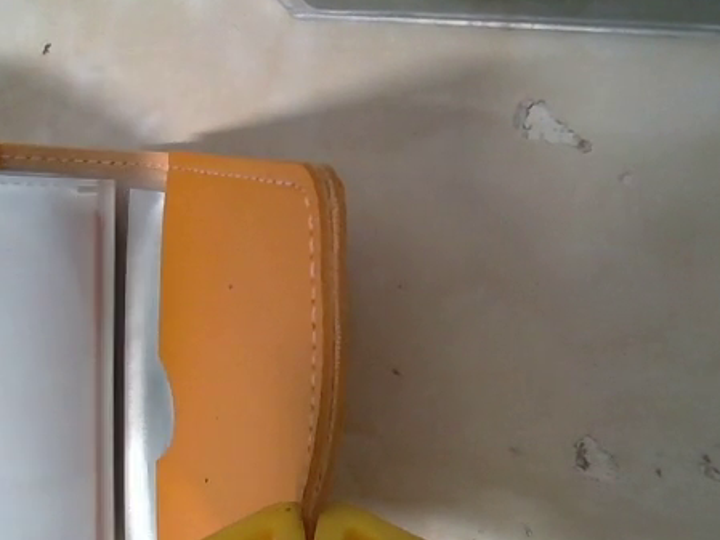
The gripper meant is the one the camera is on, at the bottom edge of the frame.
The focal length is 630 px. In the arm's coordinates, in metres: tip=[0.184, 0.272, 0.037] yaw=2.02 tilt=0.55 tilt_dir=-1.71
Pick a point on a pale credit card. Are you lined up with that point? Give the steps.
Pale credit card: at (145, 390)
Where the gripper would land: (379, 466)
Offset right in the picture ≈ -0.047 m
Offset up in the picture ≈ 0.011 m
Picture right, in the arm's axes = (cos(yaw), sin(yaw)) = (cos(2.02), sin(2.02)) = (-0.434, 0.901)
Picture up, in the arm's axes = (-sin(yaw), cos(yaw)) = (-0.901, -0.434)
Move = offset right × picture right + offset up × picture up = -0.047 × (-0.434, 0.901) + 0.011 × (-0.901, -0.434) = (0.010, -0.047) m
New position = tip + move = (0.184, 0.272) + (0.010, -0.047) = (0.194, 0.225) m
Distance to move = √(0.010² + (-0.047)²) = 0.048 m
Lined up (within 0.02 m)? 0.048 ≥ 0.02, so no
